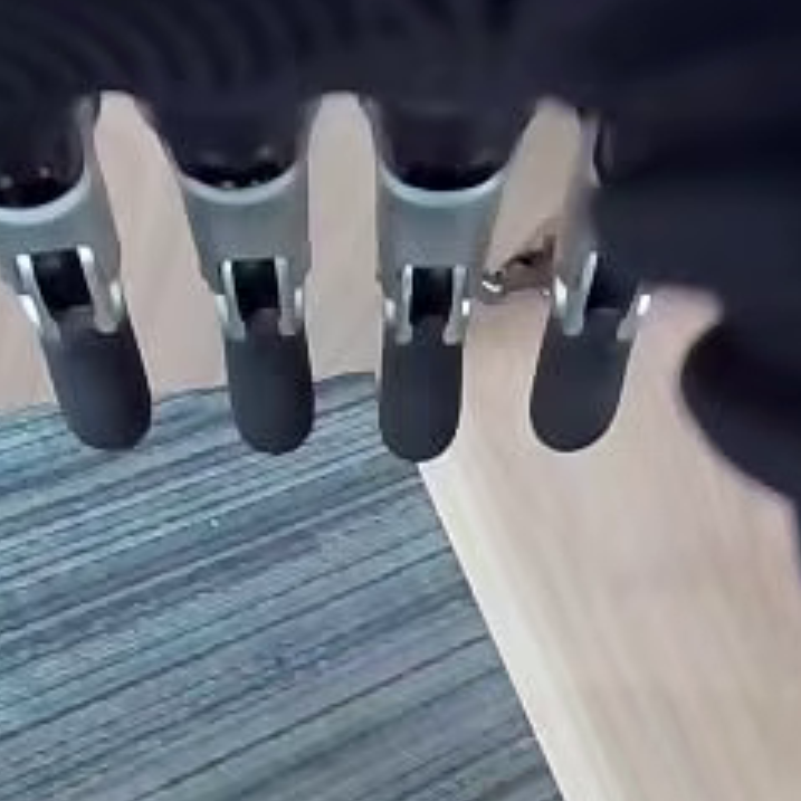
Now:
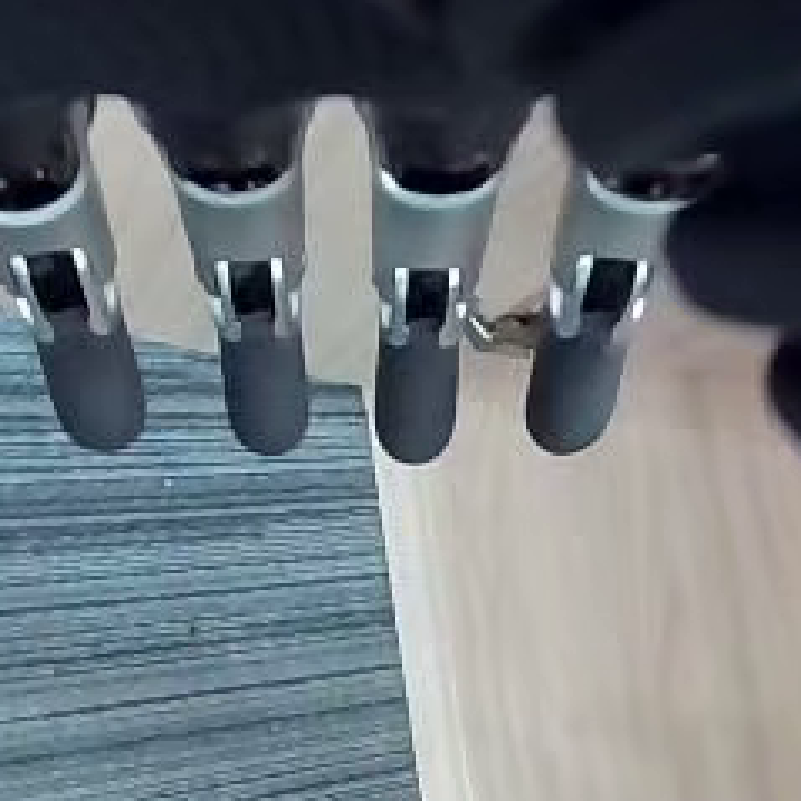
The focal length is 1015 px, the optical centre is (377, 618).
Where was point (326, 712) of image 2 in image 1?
[431, 701]
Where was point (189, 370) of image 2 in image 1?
[205, 406]
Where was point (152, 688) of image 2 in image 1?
[257, 730]
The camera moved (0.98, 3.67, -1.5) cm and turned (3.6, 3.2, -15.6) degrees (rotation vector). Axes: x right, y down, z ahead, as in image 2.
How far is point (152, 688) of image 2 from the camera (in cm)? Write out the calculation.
Match in image 1: (257, 730)
Lens distortion: small
Corrected for the turn = (257, 730) rotated by (-3.6, -3.2, 15.6) degrees = (164, 751)
Disparity in y = 751 - 688 = 63 px
Pixels from centre = 751 - 618 = 133 px
Depth = (focal length * move down - pixels from centre * move ahead) / disparity = (1015 * 3.67 - 133 * (-1.5)) / 63 = (3725.05 - (-199.5)) / 63 = 3924.55 / 63 = 62.3 cm
